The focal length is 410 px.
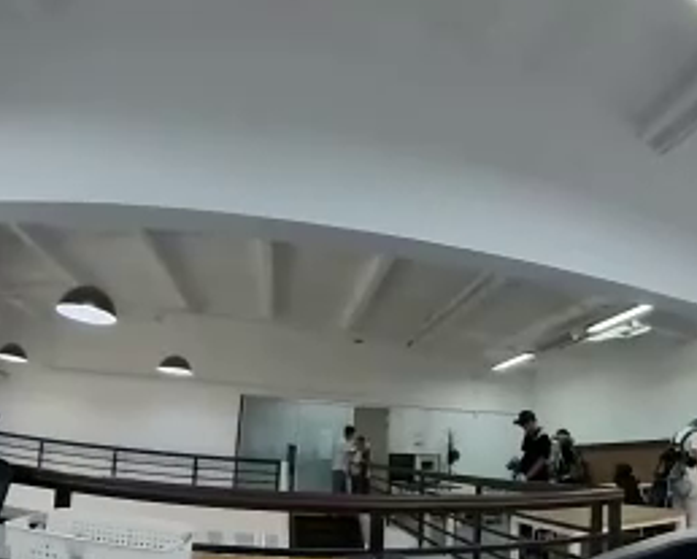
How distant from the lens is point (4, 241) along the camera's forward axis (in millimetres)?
4864

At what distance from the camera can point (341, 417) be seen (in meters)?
7.436

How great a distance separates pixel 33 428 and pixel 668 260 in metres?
9.509

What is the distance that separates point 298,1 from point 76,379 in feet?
24.240

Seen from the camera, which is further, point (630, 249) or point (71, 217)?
point (630, 249)

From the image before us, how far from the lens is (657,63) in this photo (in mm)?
2363

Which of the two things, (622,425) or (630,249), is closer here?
(630,249)

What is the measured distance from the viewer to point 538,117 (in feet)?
8.467

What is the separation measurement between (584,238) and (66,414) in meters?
8.444

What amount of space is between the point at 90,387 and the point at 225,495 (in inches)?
278.01

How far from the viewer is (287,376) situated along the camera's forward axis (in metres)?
7.347

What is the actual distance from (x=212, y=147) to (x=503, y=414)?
7310 millimetres

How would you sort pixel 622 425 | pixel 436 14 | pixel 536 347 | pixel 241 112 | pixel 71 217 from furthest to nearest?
pixel 536 347, pixel 622 425, pixel 436 14, pixel 241 112, pixel 71 217

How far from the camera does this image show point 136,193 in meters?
1.836

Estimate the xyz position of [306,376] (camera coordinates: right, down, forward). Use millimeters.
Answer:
(-796, 1798, 7413)

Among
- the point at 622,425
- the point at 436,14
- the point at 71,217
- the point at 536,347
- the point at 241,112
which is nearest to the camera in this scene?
the point at 71,217

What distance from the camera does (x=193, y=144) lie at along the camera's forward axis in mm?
2010

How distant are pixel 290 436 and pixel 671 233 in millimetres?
6668

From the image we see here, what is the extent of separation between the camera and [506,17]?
239.4 cm

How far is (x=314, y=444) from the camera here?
23.586 feet

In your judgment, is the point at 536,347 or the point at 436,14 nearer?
the point at 436,14

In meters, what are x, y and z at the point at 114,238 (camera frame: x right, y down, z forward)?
(-3.109, -0.619, 5.146)

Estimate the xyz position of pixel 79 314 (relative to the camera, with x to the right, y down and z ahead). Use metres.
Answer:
(-2.373, 0.237, 3.266)
